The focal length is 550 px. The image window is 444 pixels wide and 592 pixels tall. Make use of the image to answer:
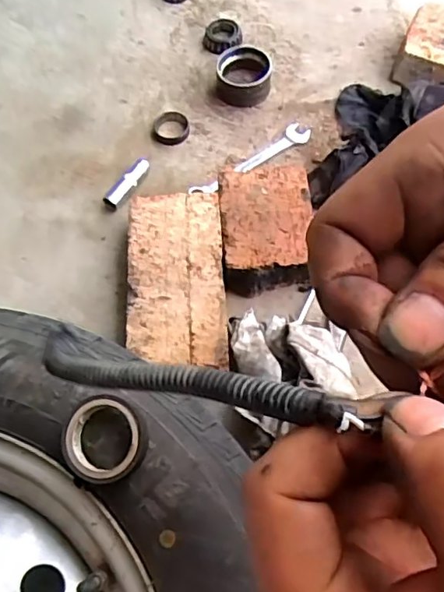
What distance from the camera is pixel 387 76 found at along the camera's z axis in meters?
0.806

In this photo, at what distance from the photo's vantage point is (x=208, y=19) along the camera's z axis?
86.9 cm

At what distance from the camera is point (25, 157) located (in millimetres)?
762

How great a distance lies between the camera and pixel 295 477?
0.140 metres

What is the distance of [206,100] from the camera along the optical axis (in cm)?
79.4

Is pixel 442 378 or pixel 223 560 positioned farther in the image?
pixel 223 560

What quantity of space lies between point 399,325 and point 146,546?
0.289 metres

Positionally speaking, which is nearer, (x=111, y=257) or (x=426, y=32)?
(x=111, y=257)

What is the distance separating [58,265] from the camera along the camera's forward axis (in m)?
0.681

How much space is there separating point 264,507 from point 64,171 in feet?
2.270

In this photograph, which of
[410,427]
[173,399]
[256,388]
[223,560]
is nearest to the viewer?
[410,427]

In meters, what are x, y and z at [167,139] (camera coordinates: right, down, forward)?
(-0.075, -0.216, 0.764)

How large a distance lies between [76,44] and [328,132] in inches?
16.25

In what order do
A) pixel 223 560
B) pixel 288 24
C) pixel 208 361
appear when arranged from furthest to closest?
1. pixel 288 24
2. pixel 208 361
3. pixel 223 560

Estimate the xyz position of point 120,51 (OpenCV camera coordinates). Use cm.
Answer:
(-15.5, -37.3, 83.9)

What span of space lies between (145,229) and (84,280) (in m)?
0.101

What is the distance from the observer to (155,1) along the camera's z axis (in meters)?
0.879

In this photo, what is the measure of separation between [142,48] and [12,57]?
0.205 metres

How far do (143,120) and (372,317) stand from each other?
698 millimetres

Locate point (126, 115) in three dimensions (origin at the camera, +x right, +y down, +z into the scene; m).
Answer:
(-0.138, -0.260, 0.793)

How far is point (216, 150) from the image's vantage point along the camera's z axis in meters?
0.757

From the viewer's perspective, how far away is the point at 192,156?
75.5cm

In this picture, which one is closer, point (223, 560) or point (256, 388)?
point (256, 388)
